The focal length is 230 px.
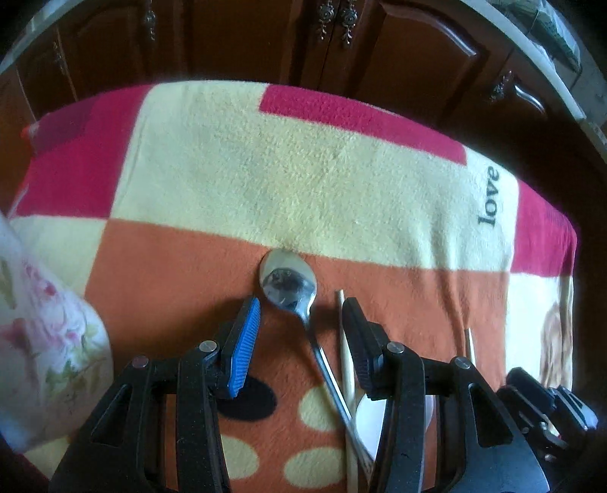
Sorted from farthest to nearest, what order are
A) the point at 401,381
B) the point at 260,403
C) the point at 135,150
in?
the point at 135,150 → the point at 260,403 → the point at 401,381

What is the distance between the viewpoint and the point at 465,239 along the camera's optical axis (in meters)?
0.150

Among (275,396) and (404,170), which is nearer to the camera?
(275,396)

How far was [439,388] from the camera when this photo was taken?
0.063 metres

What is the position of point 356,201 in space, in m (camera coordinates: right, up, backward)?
(0.036, 0.030, -0.144)

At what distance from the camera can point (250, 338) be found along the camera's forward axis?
0.325ft

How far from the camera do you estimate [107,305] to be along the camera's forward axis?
0.108 metres

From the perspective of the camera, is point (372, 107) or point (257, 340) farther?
point (372, 107)

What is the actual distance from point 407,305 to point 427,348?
0.034 m

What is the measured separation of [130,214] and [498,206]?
294 millimetres

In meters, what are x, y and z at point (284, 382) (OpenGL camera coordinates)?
(-0.008, -0.072, -0.110)

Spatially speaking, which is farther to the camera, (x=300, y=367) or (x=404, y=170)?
(x=404, y=170)

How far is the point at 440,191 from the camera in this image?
146 mm

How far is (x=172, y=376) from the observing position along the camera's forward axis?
0.065 meters

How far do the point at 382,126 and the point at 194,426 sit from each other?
18.3 centimetres

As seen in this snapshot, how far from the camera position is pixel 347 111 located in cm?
13.7

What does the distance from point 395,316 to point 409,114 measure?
0.554m

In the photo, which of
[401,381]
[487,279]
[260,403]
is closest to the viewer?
[401,381]

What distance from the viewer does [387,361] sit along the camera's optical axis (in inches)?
2.95

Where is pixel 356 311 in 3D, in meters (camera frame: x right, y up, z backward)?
(0.027, -0.030, -0.105)

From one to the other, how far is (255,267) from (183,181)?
73mm

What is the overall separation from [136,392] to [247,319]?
0.188 feet

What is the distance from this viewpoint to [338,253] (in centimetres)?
14.5
